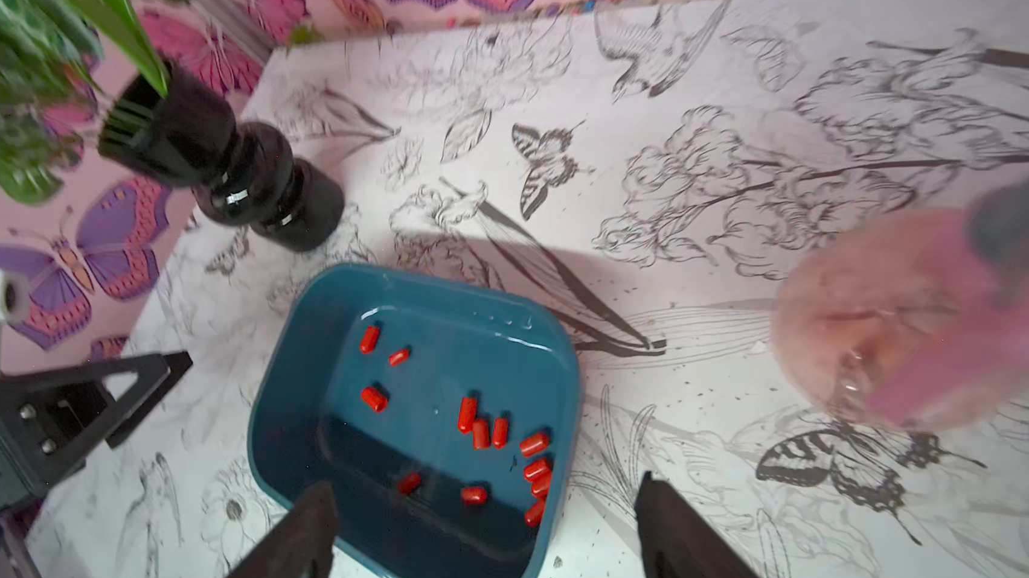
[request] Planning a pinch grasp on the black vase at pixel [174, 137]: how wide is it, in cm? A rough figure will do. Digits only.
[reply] 9
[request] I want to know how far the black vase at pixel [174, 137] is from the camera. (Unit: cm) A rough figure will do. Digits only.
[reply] 31
